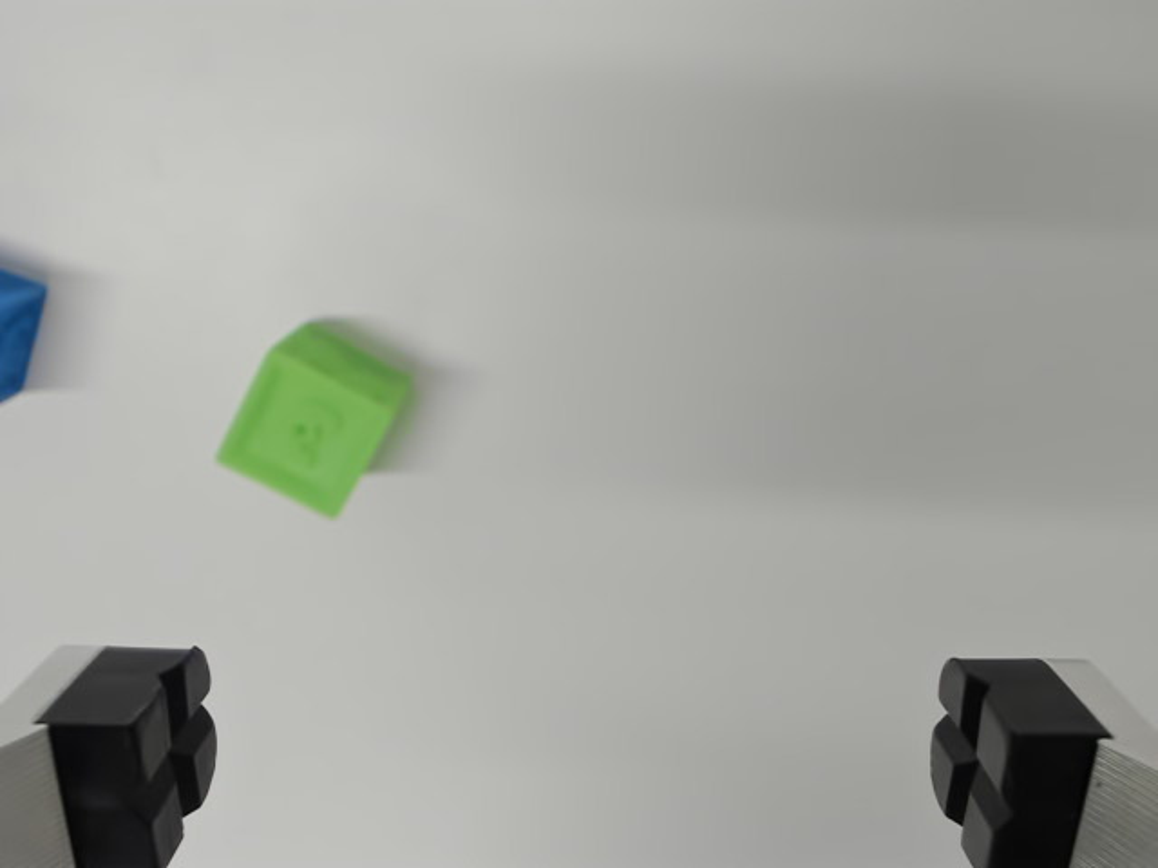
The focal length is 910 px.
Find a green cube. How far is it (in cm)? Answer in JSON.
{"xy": [315, 420], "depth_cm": 37.4}
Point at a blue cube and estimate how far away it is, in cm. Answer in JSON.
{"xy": [18, 331], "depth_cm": 39.3}
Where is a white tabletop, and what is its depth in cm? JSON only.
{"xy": [760, 362], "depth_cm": 42.3}
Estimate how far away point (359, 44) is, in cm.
37.5
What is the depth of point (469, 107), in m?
0.384
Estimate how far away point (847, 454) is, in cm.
43.8
